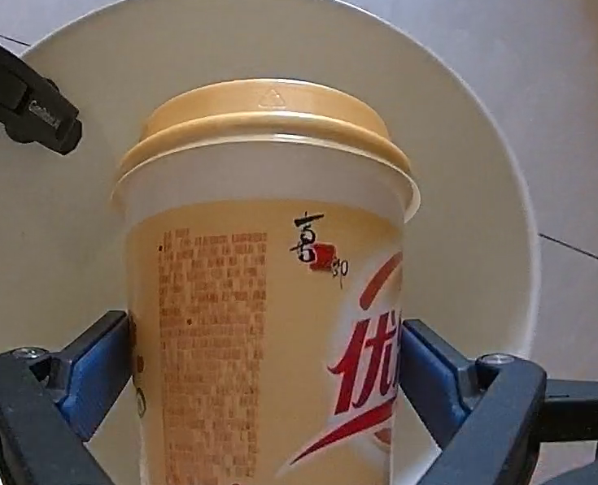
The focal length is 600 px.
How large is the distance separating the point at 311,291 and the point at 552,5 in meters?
0.68

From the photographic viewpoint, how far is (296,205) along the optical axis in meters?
0.11

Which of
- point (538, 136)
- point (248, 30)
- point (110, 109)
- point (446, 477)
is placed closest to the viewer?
point (446, 477)

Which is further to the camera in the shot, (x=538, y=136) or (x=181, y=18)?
(x=538, y=136)

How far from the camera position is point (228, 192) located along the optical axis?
106mm

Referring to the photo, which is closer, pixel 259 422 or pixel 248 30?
pixel 259 422

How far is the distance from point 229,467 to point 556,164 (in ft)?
1.73

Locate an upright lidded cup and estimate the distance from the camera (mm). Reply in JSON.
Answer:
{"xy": [267, 273], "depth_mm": 107}

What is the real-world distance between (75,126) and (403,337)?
0.22 metres

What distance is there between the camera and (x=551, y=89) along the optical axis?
590mm

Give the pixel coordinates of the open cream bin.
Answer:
(499, 200)

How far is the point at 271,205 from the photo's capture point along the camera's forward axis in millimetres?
106

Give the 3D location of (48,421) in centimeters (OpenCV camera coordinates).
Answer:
(-3.3, 2.5, 7.5)

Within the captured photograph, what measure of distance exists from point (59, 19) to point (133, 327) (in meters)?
0.58

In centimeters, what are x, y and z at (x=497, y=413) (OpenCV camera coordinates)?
(2.8, 2.4, 8.1)

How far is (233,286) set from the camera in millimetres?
107

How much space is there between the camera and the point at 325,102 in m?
0.11

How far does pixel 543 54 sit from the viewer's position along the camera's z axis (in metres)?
0.61

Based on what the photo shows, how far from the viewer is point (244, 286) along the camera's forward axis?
10.7 centimetres
